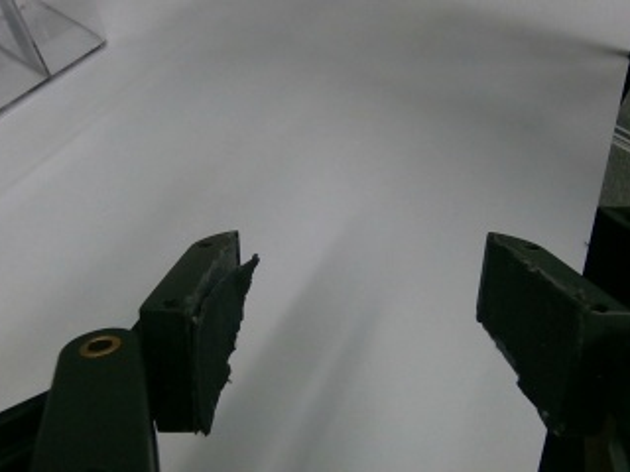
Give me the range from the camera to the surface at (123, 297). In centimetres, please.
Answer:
18.3cm
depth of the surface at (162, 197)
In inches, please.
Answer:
8.2in
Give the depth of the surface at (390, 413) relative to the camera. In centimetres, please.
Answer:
17.6cm
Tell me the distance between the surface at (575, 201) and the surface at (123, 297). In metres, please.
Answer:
0.250m
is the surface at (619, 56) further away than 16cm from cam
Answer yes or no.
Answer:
Yes
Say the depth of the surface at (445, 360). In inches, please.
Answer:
7.5in
